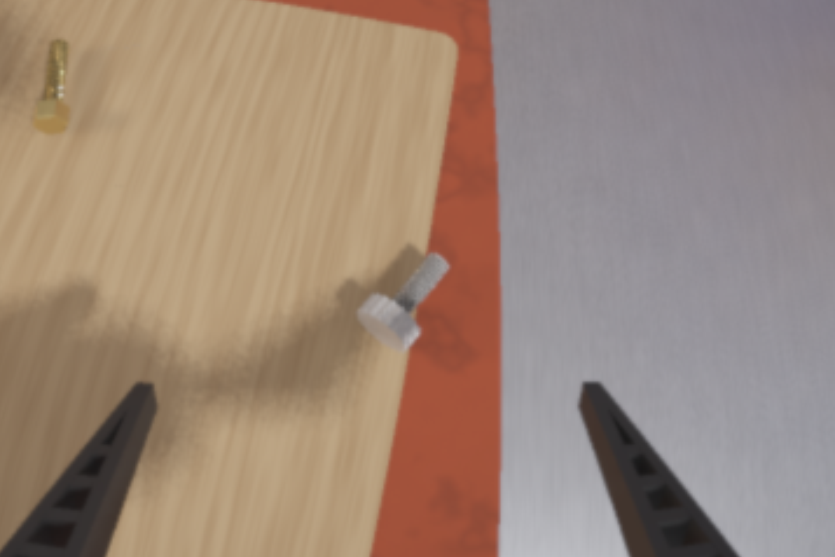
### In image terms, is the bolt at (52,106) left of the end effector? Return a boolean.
true

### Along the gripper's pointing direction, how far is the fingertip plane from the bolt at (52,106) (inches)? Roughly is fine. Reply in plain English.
Depth-wise, along the approach, the bolt at (52,106) lies in front of the fingers by 5 inches.

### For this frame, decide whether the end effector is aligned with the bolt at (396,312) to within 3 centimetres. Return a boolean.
true

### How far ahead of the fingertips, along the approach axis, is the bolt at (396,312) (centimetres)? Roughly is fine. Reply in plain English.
Moving straight along its axis, the tool tip reaches the level of the bolt at (396,312) after 6 centimetres.

